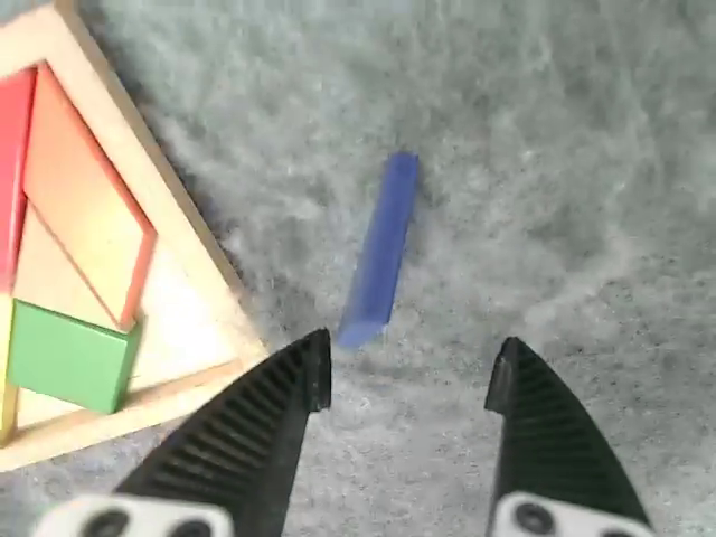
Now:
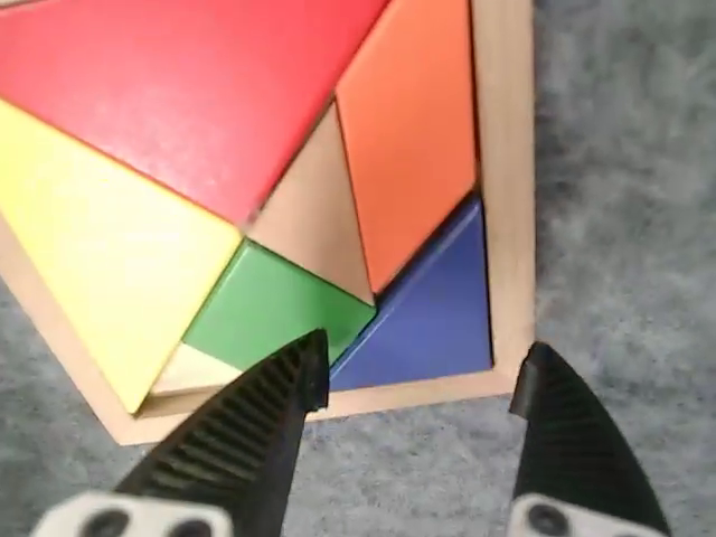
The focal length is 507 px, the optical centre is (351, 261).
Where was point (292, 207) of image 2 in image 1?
[34, 273]
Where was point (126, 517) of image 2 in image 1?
on the gripper
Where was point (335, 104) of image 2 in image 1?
[28, 200]
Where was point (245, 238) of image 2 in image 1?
[15, 300]
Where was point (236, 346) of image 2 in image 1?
[43, 381]
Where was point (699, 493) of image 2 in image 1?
hidden
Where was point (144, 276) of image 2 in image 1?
out of view
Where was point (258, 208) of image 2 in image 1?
[13, 278]
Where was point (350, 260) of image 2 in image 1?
[91, 304]
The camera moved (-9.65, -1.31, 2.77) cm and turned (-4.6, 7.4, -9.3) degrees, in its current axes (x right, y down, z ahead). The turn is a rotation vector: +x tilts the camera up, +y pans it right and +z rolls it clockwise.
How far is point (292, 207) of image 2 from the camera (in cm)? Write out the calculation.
In image 1: (34, 273)
Lens distortion: small
With the camera's turn undone = (34, 273) rotated by (4.6, -7.4, 9.3) degrees = (-62, 169)
Shift in x = -62 - 292 = -354 px
Pixels from centre = -62 - 351 = -413 px
Depth = (focal length * move right - pixels from centre * move ahead) / shift = (507 * (-9.65) - (-413) * 2.77) / (-354) = (-4892.55 - (-1144.01)) / (-354) = -3748.54 / (-354) = 10.6 cm
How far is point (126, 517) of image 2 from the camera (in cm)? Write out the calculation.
In image 1: it moves with the camera, so can't triangulate
Estimated depth: about 7.1 cm
